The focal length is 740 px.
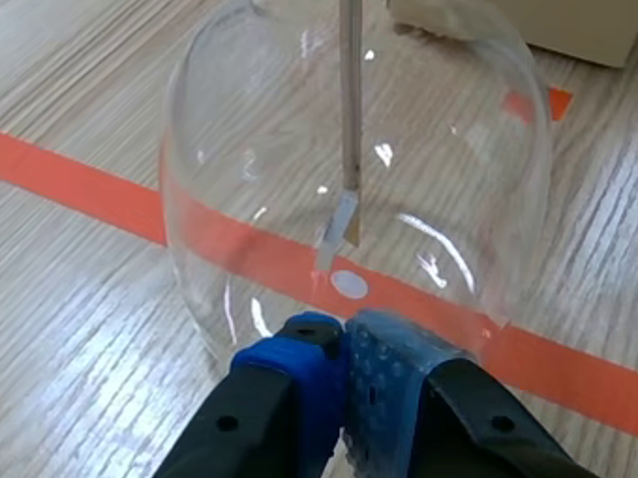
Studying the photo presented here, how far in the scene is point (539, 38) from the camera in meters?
0.299

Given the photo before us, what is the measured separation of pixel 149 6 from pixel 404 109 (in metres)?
0.228

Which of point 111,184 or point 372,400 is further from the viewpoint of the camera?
point 111,184

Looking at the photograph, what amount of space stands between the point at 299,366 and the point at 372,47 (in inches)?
2.31

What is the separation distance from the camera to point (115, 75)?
301mm

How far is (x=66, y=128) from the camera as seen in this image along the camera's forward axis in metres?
0.279

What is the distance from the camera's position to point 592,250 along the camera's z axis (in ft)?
0.763

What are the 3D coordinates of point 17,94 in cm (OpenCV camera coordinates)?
(-12.0, -5.7, 29.4)

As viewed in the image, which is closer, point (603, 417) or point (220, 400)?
point (220, 400)

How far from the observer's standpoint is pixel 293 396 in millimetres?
117

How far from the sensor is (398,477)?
122 millimetres

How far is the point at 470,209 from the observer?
165 mm

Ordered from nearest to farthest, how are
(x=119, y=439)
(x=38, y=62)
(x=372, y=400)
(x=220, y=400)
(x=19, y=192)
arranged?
(x=220, y=400), (x=372, y=400), (x=119, y=439), (x=19, y=192), (x=38, y=62)

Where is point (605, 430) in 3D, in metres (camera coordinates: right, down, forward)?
(0.074, 0.050, 0.190)

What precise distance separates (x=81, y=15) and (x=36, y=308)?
166 millimetres

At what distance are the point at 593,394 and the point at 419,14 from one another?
11.6 centimetres

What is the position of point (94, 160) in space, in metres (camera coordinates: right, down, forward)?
(-0.081, -0.028, 0.266)

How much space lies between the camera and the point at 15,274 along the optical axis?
22.9 cm

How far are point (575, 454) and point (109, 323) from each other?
134 mm

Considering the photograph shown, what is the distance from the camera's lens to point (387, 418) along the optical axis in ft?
0.409

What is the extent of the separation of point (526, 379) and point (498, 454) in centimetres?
11.2

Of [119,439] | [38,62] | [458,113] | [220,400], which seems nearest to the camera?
[220,400]

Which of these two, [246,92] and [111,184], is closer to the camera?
[246,92]
